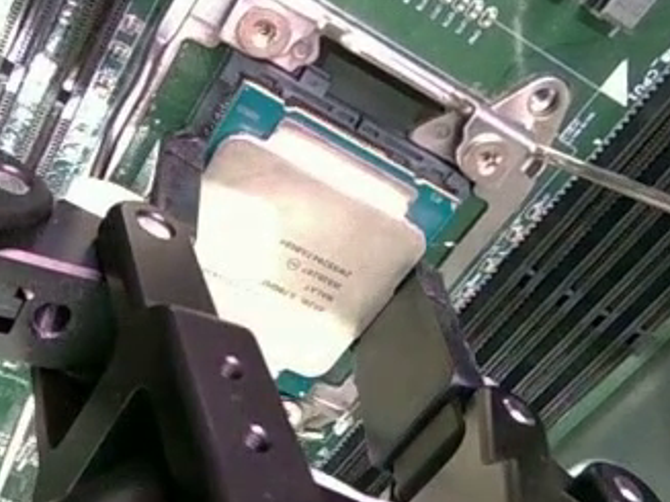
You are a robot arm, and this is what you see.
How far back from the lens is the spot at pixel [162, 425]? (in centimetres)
8.1 cm
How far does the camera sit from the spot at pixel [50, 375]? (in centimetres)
10.8 cm
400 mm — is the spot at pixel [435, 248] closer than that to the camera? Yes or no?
Yes
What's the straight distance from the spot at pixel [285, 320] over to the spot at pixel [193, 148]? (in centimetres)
3.6 cm
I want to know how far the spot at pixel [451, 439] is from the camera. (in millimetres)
122 mm
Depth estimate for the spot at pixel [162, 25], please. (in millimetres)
134 mm
